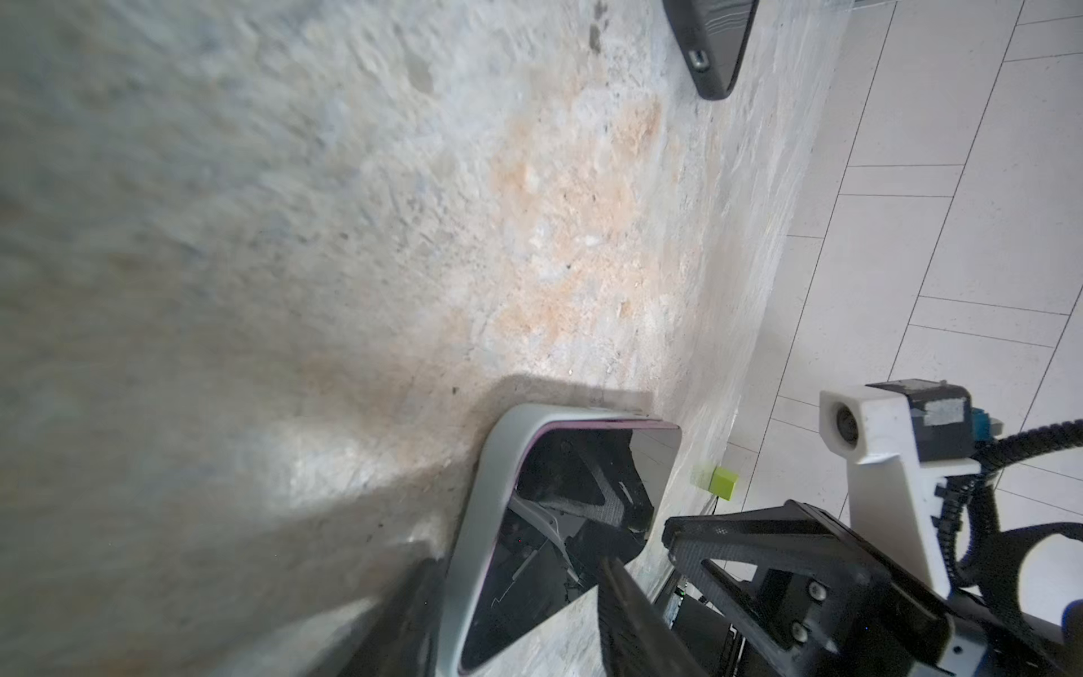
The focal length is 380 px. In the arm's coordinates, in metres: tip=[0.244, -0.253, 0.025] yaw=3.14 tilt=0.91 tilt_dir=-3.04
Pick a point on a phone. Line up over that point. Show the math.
Phone: at (712, 24)
Spot straight below the gripper: (497, 564)
Offset right in the image ≈ 0.116 m
Offset up in the image ≈ 0.134 m
Image right, in the arm's axes = (cos(yaw), sin(yaw)) = (cos(3.14), sin(3.14)) = (-1.000, 0.002)
Image up, in the arm's axes = (-sin(yaw), cos(yaw)) = (-0.002, -1.000)
Move = offset right × image right + offset up × image up = 0.116 × (-1.000, 0.002) + 0.134 × (-0.002, -1.000) = (-0.116, -0.134) m
Goal = tip + move = (0.244, -0.253) + (-0.116, -0.134) = (0.128, -0.387) m
Distance to move = √((-0.116)² + (-0.134)²) = 0.177 m
Lined up already (within 0.02 m)? 0.177 ≥ 0.02, so no
